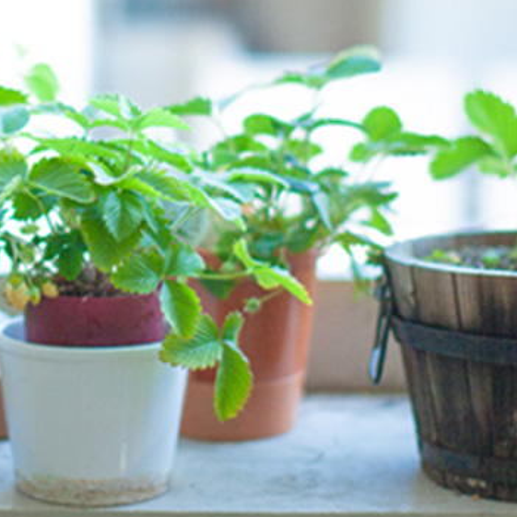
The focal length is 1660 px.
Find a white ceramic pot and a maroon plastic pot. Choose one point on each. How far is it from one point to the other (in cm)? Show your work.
White ceramic pot: at (89, 419), depth ≈ 109.3 cm
Maroon plastic pot: at (95, 320), depth ≈ 110.2 cm
Gap in the image plane ≈ 6.4 cm
Depth gap = 110.2 - 109.3 = 0.9 cm
Straight-line distance = √(gap in the image plane² + depth gap²) = √(6.4² + 0.9²) = 6.5 cm
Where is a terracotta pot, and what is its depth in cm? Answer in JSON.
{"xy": [265, 357], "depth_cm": 122.2}
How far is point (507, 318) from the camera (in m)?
1.081
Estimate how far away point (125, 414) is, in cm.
109.6
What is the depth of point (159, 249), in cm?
106.8
